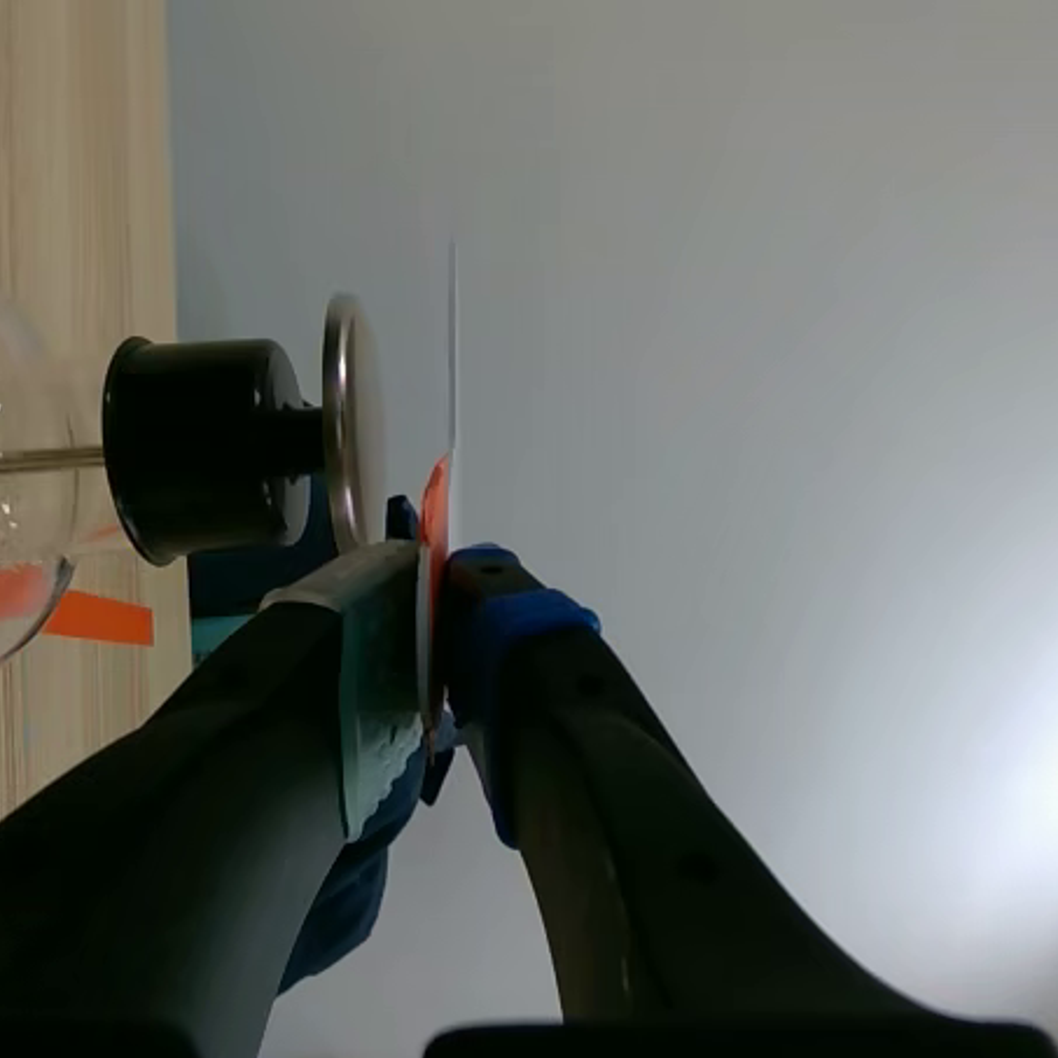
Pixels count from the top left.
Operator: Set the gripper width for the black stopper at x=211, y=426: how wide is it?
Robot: 3.3 centimetres
